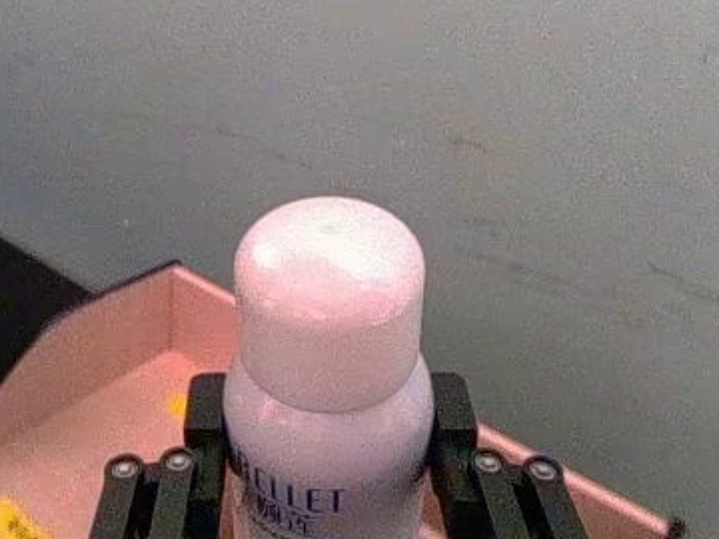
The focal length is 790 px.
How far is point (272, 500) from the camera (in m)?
0.142
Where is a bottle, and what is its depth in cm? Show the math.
Position in the image: (328, 394)
Opposite edges: (227, 387), (429, 378)
Span in pixels = √((429 − 227)² + (387 − 378)²) = 202 px
True span ≈ 3.7 cm
Distance from the camera = focal length × true span ÷ span in pixels = 790 × 3.7 ÷ 202 = 14.5 cm
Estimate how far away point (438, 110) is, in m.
0.414
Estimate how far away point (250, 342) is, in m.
0.137
